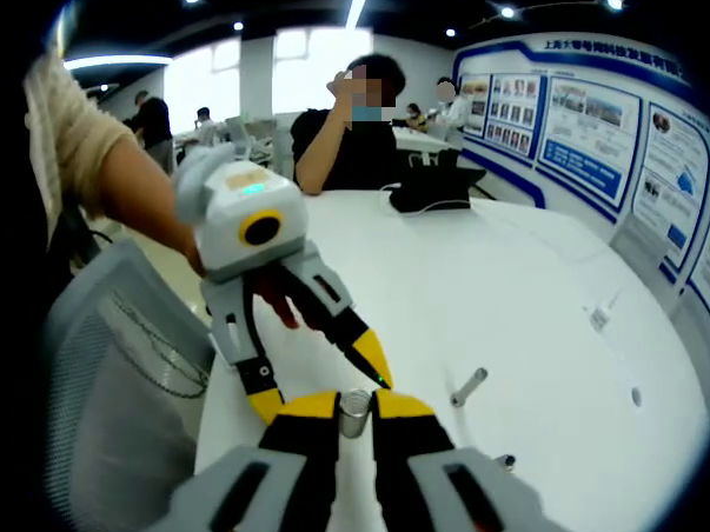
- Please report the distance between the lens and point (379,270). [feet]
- ~1.2 ft
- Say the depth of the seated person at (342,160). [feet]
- ~2.2 ft
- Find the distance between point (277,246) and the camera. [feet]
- ~0.5 ft
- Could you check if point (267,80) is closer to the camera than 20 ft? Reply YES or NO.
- YES
